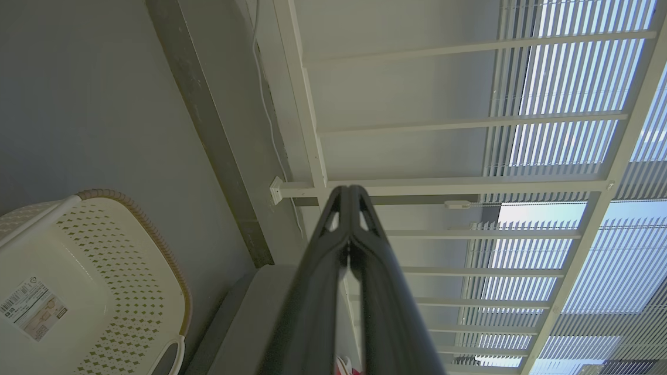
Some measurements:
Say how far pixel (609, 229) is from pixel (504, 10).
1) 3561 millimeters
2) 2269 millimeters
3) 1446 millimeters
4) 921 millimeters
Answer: 4
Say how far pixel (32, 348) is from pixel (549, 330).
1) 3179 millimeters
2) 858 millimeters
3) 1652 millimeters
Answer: 3
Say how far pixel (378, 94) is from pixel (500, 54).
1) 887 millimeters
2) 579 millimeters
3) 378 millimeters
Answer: 3
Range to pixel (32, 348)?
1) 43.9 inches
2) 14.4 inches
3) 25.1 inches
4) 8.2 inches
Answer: 2
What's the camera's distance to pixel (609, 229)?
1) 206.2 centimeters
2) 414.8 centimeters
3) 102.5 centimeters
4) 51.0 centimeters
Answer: 3
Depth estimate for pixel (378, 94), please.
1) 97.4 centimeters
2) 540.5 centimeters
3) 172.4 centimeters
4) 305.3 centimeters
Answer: 1
